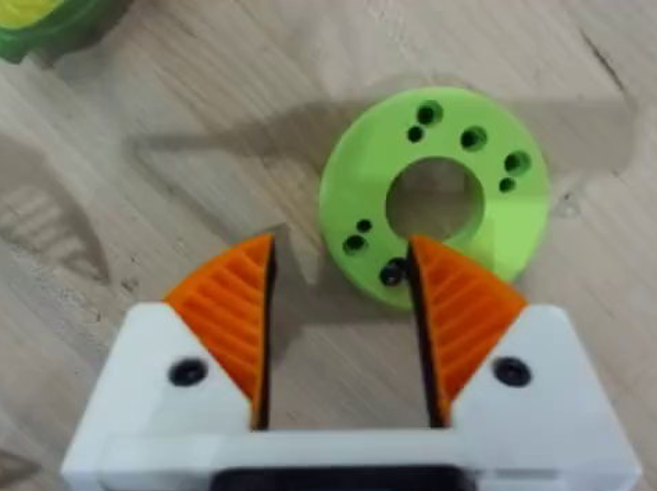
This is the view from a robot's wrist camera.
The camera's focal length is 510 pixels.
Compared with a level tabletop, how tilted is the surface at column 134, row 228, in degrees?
0 degrees
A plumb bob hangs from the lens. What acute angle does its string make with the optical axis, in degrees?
12 degrees
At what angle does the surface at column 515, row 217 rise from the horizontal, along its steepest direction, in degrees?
3 degrees
